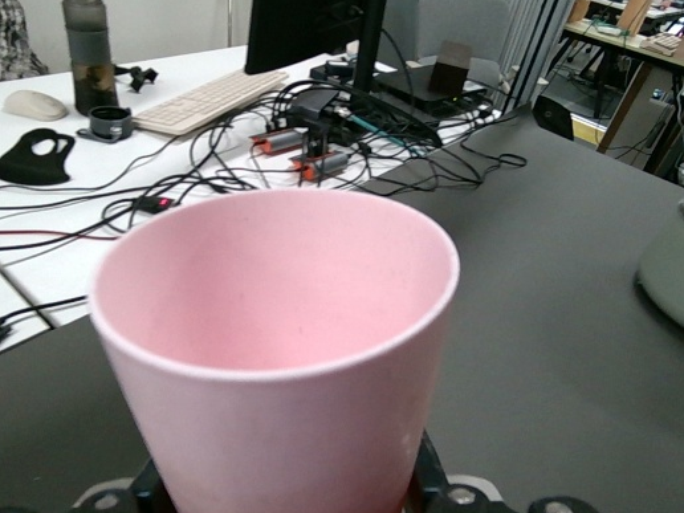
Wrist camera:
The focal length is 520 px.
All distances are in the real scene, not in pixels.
Euclidean point (x=491, y=35)–point (x=326, y=17)	1.501 meters
nearest to cam (point (x=491, y=35)|point (x=571, y=434))	Point (x=571, y=434)
deeper of point (x=511, y=210) and point (x=186, y=422)	Point (x=511, y=210)
3D dist point (x=363, y=37) to point (x=511, y=210)	0.436 meters
